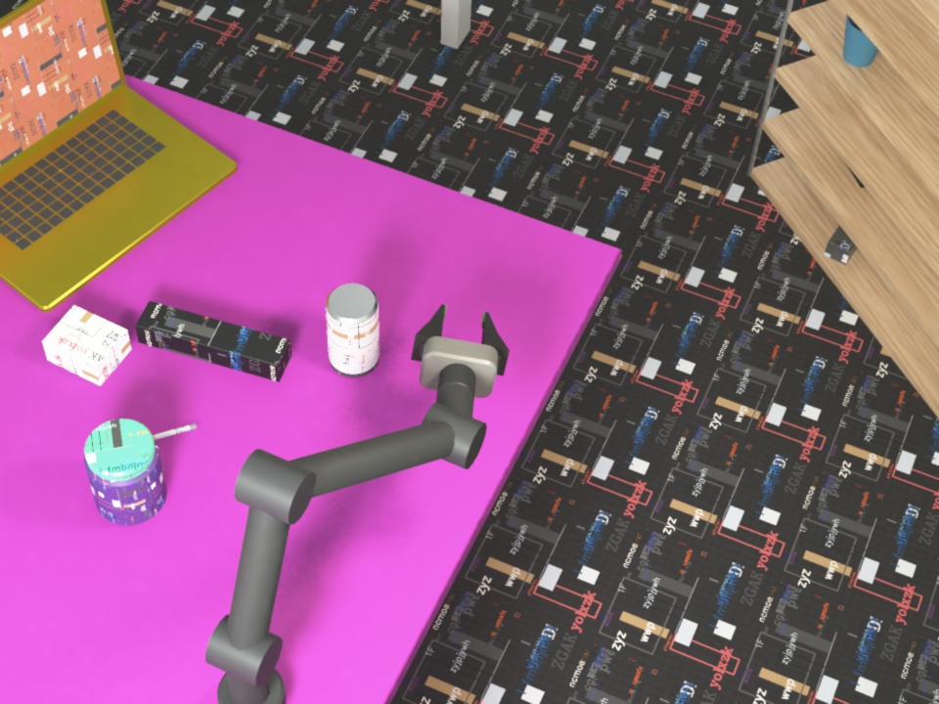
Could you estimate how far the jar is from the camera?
1.94 metres or so.
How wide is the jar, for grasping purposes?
I'd say 0.08 metres.
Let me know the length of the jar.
close to 0.13 metres
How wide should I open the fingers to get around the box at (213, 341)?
Something like 0.05 metres.
